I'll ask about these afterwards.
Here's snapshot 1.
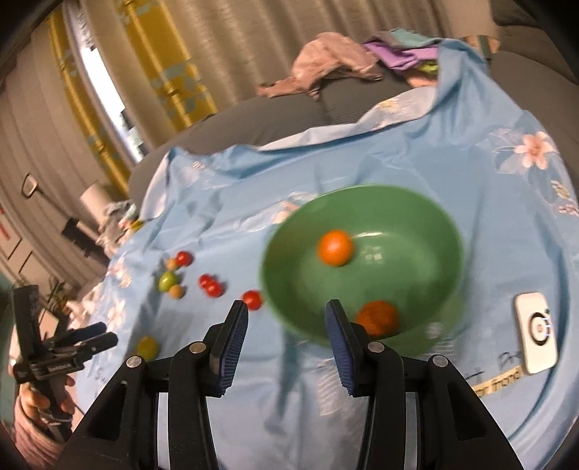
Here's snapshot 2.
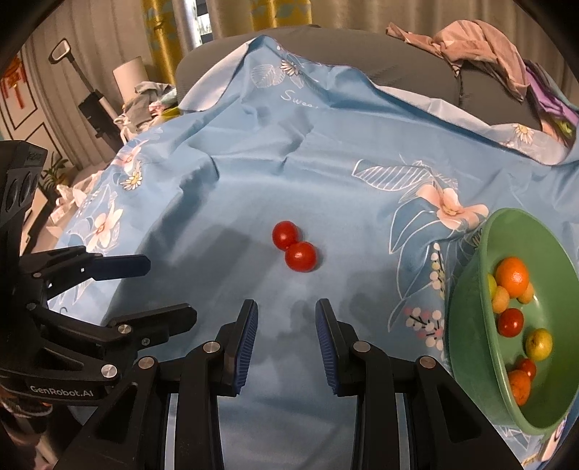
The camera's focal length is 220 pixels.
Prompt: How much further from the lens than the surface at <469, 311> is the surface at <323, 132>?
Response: ~232 mm

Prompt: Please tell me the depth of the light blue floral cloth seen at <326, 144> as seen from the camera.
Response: ~307 mm

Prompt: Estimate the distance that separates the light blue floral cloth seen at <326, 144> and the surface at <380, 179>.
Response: ~117 mm

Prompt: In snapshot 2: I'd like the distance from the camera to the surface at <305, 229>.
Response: ~230 mm

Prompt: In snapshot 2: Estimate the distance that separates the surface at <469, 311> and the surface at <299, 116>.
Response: ~387 mm

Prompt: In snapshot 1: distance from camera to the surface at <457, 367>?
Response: ~145 mm

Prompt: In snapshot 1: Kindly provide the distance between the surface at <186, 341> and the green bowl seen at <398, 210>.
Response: ~352 mm

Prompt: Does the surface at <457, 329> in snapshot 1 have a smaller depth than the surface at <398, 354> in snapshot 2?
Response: no

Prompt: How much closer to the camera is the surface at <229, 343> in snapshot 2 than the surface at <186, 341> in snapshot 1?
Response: 209 mm

